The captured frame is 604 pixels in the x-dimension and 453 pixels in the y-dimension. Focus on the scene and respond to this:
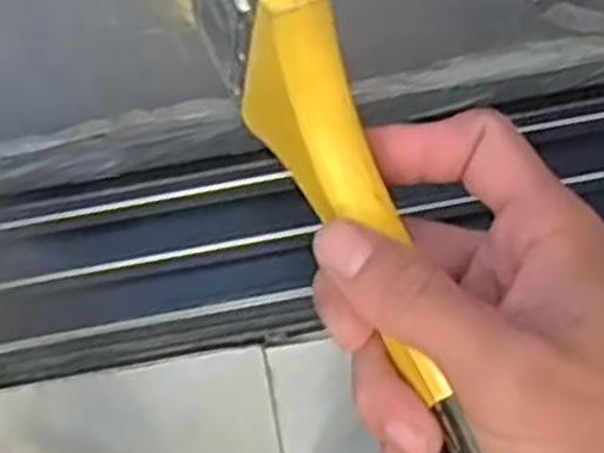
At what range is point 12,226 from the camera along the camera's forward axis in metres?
0.51

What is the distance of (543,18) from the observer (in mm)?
589

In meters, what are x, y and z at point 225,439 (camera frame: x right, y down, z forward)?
(-0.039, 0.109, 0.480)

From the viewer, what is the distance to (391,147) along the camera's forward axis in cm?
26.7

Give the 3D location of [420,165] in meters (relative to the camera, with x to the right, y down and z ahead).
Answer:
(0.035, -0.018, 0.267)

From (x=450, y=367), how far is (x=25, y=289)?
345 millimetres

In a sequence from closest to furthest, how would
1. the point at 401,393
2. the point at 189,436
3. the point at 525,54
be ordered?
the point at 401,393 → the point at 189,436 → the point at 525,54

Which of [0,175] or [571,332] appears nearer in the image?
[571,332]

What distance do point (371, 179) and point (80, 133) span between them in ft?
1.48

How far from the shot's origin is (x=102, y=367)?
49.5 cm

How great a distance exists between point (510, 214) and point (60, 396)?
0.32 meters

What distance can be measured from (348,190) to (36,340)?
311 mm

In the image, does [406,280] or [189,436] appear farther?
[189,436]

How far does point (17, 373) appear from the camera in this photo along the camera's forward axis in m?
0.50

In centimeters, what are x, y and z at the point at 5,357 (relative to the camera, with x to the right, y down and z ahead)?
(-16.1, 7.1, 50.6)

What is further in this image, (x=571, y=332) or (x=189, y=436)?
(x=189, y=436)

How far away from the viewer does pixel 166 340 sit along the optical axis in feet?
1.63

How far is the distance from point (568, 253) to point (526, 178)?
0.087ft

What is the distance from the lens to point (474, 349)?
0.712 ft

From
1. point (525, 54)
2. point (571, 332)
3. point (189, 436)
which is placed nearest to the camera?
point (571, 332)

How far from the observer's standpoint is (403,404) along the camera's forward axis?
0.25 m

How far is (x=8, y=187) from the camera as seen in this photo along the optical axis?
689mm
